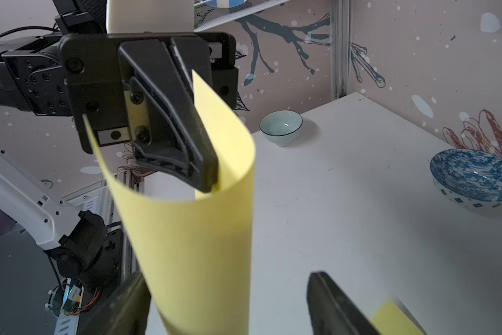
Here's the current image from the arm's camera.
The alignment correction needed for the yellow paper located at x=393, y=324 in the end effector's frame is 21.7 cm to the right and 26.7 cm down.
